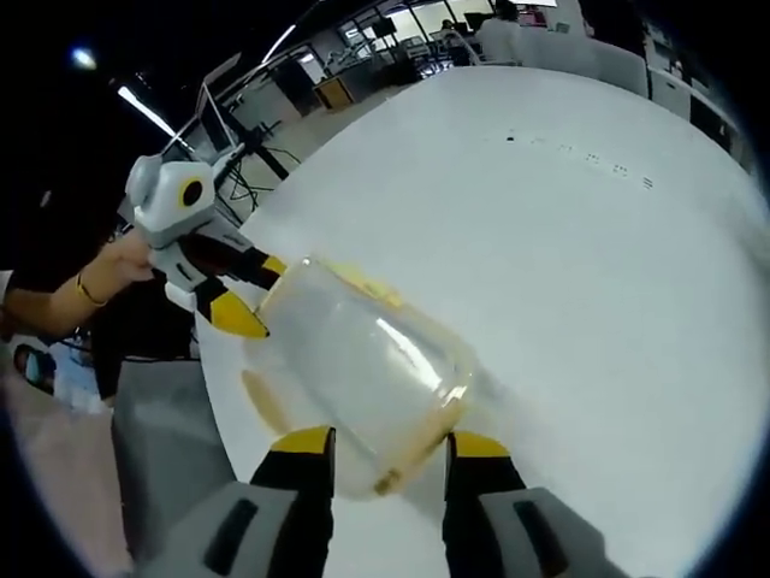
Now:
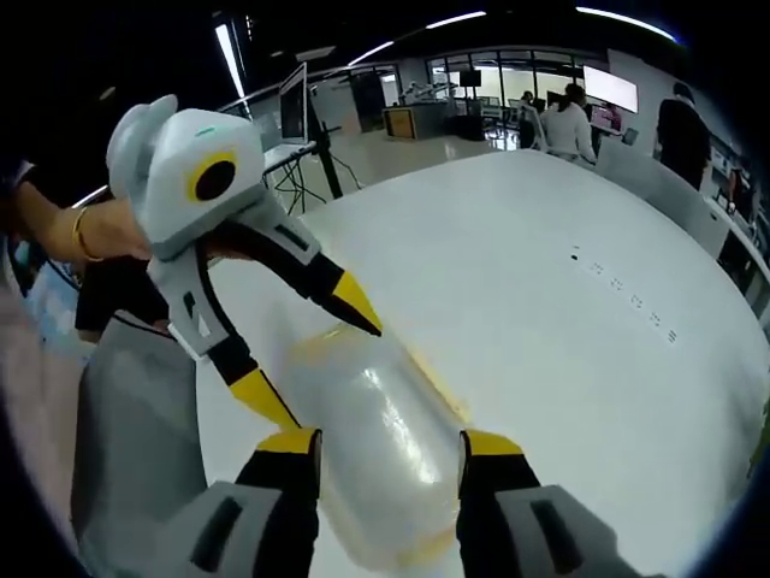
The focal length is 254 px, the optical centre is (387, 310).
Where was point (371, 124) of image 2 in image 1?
[307, 106]
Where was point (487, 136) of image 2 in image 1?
[424, 75]
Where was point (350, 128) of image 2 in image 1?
[290, 117]
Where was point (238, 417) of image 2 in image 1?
[249, 399]
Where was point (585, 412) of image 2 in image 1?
[574, 274]
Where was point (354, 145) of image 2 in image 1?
[296, 130]
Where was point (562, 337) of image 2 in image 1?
[523, 210]
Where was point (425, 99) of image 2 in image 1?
[349, 63]
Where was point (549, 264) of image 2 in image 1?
[491, 152]
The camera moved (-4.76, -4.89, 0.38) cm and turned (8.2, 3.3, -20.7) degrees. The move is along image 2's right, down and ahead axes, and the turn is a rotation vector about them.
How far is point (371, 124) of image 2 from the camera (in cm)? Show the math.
Same point in image 1: (307, 106)
Lens distortion: too large to triangulate
Depth: about 461.4 cm
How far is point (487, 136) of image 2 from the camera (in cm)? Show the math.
Same point in image 1: (424, 75)
Lens distortion: too large to triangulate
Depth: about 375.5 cm
